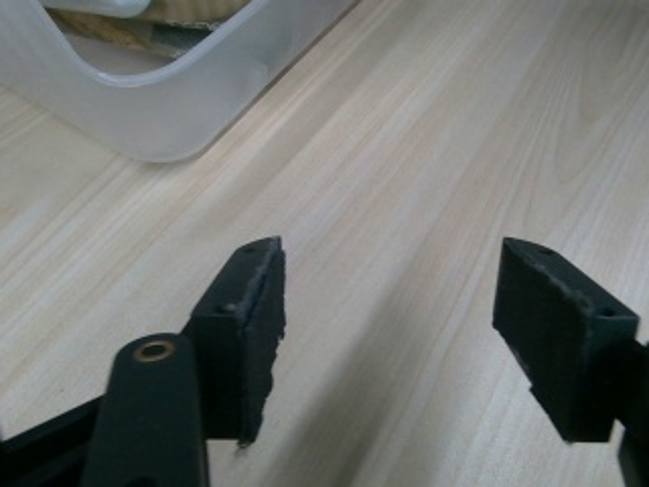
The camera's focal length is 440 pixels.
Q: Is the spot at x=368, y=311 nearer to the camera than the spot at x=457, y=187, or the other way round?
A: spot at x=368, y=311
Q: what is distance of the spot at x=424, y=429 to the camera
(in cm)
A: 13.9
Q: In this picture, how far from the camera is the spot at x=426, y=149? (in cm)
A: 19.3
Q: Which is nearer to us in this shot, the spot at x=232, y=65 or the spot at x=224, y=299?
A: spot at x=224, y=299
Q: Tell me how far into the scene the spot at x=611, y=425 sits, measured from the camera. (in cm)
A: 7.0
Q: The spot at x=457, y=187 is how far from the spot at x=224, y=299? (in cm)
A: 13.5
